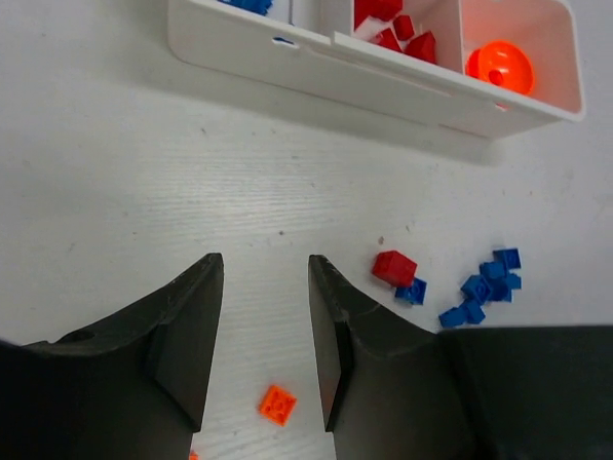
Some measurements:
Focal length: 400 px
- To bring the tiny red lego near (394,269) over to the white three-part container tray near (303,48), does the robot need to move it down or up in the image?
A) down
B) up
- B)
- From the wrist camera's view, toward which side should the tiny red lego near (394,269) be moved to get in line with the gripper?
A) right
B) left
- B)
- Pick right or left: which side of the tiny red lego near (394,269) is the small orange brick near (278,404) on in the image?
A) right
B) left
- B)
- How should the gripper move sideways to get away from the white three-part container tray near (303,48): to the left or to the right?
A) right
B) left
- B)
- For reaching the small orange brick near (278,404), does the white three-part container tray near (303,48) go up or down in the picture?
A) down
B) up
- A)
